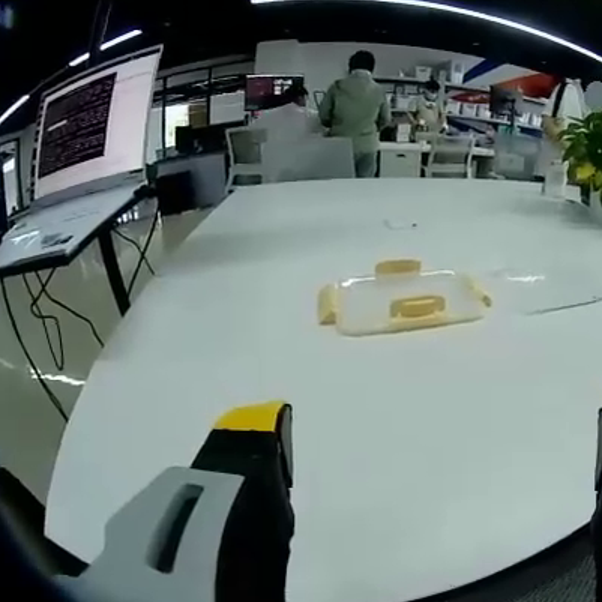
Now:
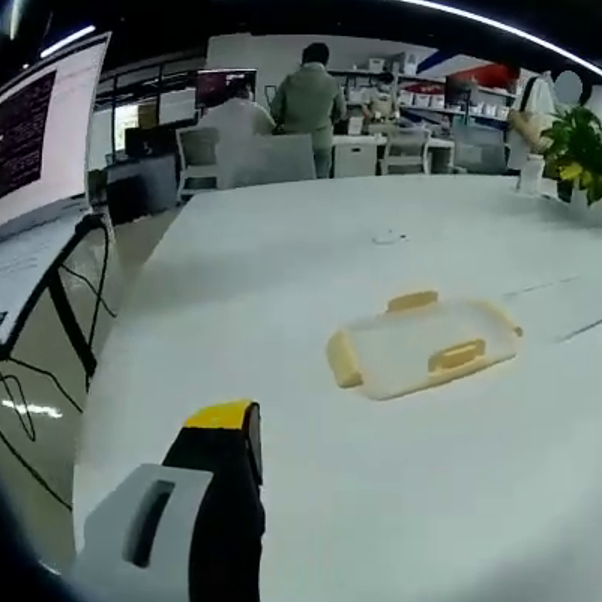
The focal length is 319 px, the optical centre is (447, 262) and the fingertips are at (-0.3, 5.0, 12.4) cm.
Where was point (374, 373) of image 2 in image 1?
[346, 314]
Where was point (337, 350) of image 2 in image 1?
[324, 298]
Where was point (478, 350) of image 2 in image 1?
[437, 305]
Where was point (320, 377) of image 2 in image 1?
[306, 318]
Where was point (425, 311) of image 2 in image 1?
[407, 276]
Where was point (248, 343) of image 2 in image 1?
[259, 294]
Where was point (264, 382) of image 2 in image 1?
[263, 324]
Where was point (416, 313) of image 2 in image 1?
[399, 277]
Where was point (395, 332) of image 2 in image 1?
[376, 290]
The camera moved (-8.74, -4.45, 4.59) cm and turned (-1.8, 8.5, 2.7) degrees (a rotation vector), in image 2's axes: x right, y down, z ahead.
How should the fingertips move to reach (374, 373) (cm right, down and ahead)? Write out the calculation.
In image 1: (346, 314)
Lens distortion: small
Without the rotation = (346, 314) rotated by (1.8, -8.5, -2.7) degrees = (294, 313)
Disparity in x = 294 - 374 = -80 px
Pixels from centre = 294 - 447 = -153 px
Depth = (focal length × move right - pixels from centre × move ahead) / disparity = (319 × (-8.74) - (-153) × 4.59) / (-80) = (-2788.06 - (-702.27)) / (-80) = -2085.79 / (-80) = 26.1 cm
Right of the camera ≈ -6.4 cm
Down from the camera ≈ 9.7 cm
Offset = (right, down, depth) - fingertips = (-6.4, 9.7, 26.1) - (-0.3, 5.0, 12.4) = (-6.1, 4.7, 13.7) cm
Would the fingertips close on that exact spot? no
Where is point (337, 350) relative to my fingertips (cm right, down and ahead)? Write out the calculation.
In image 1: (324, 298)
Lens distortion: small
Without the rotation = (324, 298) rotated by (1.8, -8.5, -2.7) degrees = (268, 297)
Disparity in x = 268 - 337 = -69 px
Pixels from centre = 268 - 447 = -179 px
Depth = (focal length × move right - pixels from centre × move ahead) / disparity = (319 × (-8.74) - (-179) × 4.59) / (-69) = (-2788.06 - (-821.61)) / (-69) = -1966.45 / (-69) = 28.5 cm
Right of the camera ≈ -10.7 cm
Down from the camera ≈ 8.5 cm
Offset = (right, down, depth) - fingertips = (-10.7, 8.5, 28.5) - (-0.3, 5.0, 12.4) = (-10.4, 3.5, 16.1) cm
Would the fingertips close on that exact spot? no
